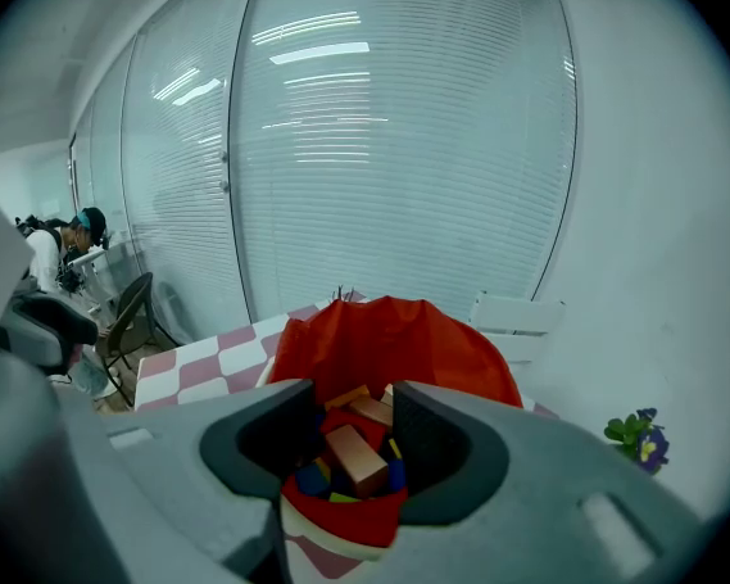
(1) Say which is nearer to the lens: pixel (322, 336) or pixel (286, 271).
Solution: That would be pixel (322, 336).
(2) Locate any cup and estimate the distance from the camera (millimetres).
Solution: No cup in view, so I can't say.
